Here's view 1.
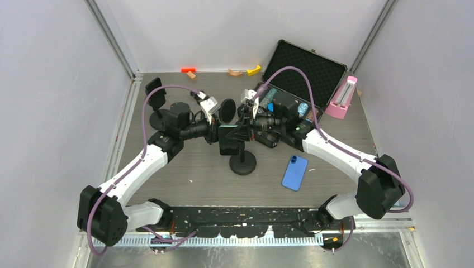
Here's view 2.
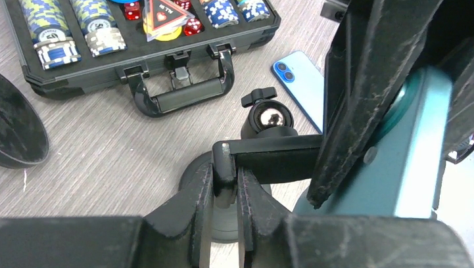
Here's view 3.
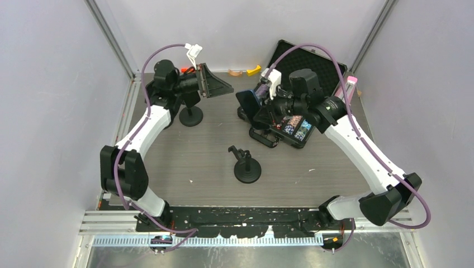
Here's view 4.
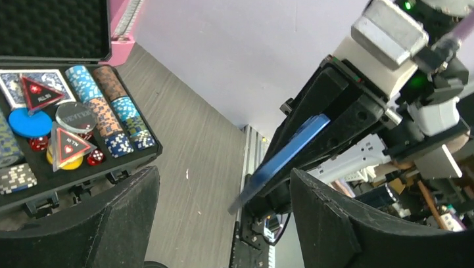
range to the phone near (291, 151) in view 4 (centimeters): 18.1
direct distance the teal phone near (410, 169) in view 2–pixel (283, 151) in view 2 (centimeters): 7.6
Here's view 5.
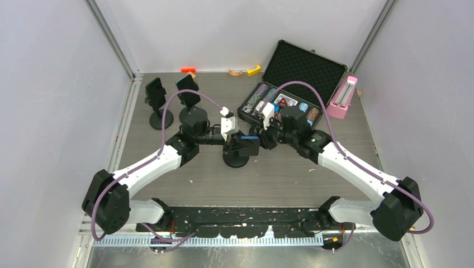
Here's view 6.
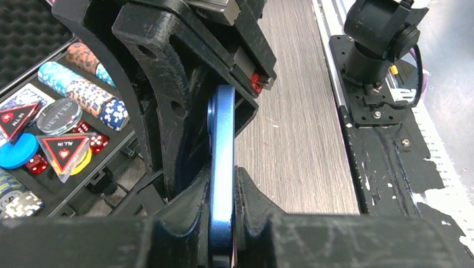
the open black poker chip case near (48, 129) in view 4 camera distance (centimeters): 38.7
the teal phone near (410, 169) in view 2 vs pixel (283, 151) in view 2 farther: pixel (283, 151) in view 2
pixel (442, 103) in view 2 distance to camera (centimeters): 7.5
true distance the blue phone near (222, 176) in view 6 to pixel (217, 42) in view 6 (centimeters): 5.4
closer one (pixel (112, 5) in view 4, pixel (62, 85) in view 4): pixel (62, 85) in view 4
